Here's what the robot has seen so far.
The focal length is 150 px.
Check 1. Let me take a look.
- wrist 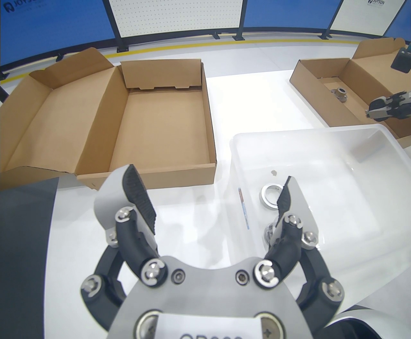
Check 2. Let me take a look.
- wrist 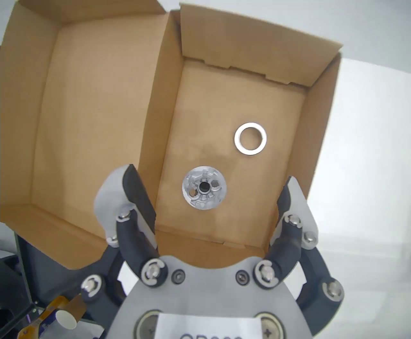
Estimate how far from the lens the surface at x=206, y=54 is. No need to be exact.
About 220 millimeters.
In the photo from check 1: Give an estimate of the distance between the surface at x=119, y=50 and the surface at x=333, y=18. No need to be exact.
About 2423 millimeters.
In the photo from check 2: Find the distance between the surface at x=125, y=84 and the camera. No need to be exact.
About 190 millimeters.
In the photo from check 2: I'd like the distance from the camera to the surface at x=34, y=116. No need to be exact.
About 213 millimeters.
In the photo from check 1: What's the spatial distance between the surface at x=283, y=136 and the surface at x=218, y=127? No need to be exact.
About 152 millimeters.
